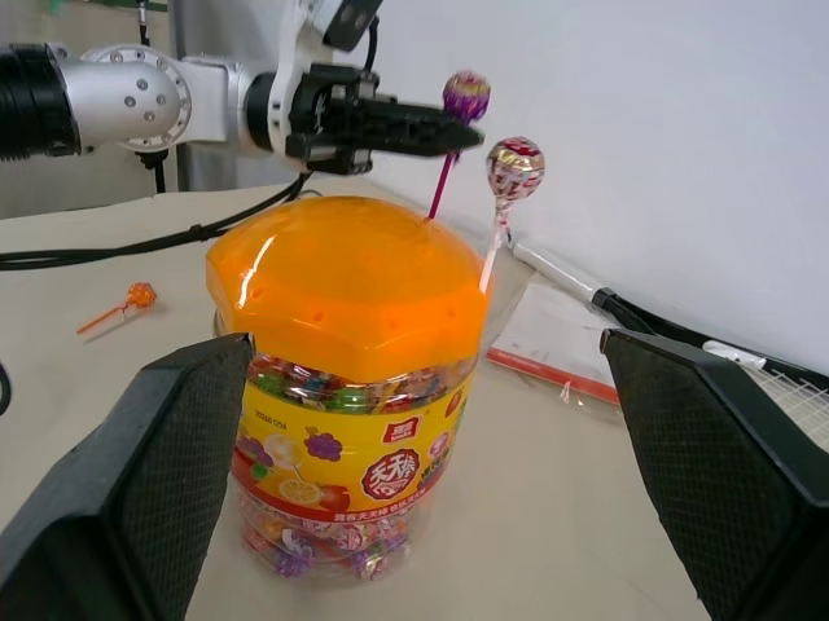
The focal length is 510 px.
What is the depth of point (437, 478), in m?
0.29
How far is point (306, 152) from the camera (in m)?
0.28
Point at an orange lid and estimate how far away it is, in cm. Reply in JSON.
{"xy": [352, 287], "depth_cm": 21.5}
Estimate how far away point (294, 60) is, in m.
0.29
